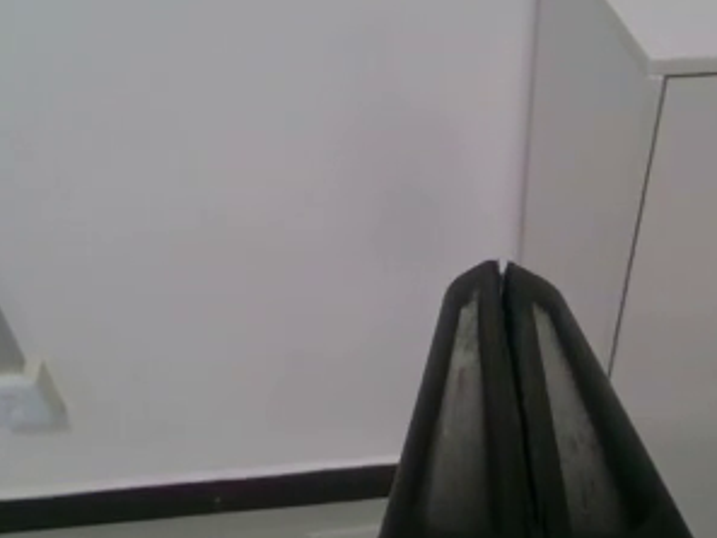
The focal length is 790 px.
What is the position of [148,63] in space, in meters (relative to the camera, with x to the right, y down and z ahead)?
(-0.177, -0.174, 0.713)

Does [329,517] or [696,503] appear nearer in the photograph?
[696,503]

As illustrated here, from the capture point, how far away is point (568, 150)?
613mm

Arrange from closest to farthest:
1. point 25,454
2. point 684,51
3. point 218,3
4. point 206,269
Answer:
point 684,51, point 218,3, point 206,269, point 25,454

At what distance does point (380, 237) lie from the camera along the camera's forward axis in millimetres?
832

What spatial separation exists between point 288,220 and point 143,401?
1.053 feet

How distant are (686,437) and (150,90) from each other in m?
0.547

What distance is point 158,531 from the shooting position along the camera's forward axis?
109.6 cm

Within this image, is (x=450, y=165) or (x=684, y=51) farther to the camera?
(x=450, y=165)

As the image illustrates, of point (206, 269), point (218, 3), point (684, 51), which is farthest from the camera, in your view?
point (206, 269)

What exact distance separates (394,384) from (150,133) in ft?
1.364

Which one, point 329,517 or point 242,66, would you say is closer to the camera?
point 242,66

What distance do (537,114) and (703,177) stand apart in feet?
0.894

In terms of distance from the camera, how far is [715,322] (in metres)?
0.536

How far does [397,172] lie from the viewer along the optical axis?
785mm

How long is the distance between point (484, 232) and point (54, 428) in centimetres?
57.4

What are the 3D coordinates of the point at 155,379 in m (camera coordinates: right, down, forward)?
(-0.234, 0.131, 0.951)

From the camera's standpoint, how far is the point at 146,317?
890mm

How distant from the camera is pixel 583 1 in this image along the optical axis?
1.761 ft

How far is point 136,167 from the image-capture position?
773 mm

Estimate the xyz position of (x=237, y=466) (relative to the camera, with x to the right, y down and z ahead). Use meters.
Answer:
(-0.158, 0.263, 1.058)

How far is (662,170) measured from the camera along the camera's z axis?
17.74 inches

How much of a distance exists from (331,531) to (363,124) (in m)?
0.588
